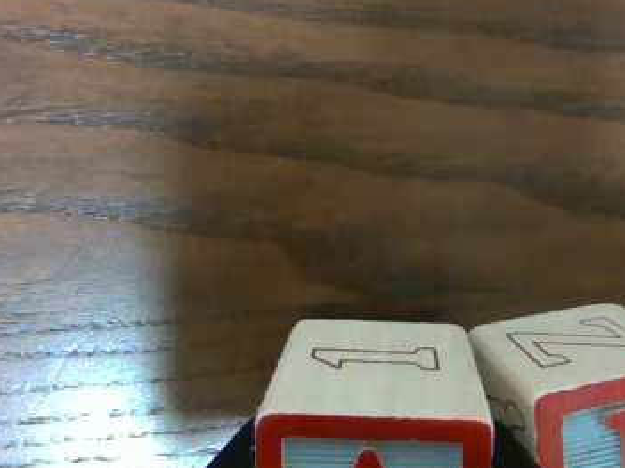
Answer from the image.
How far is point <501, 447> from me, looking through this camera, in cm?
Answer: 7.9 centimetres
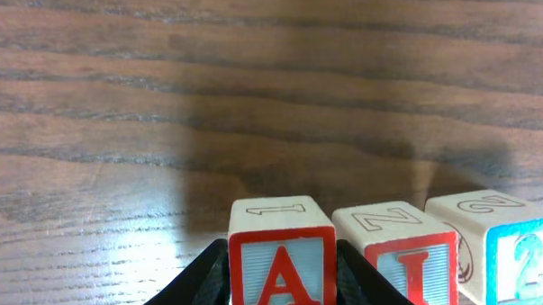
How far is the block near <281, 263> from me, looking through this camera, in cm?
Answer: 7.5 centimetres
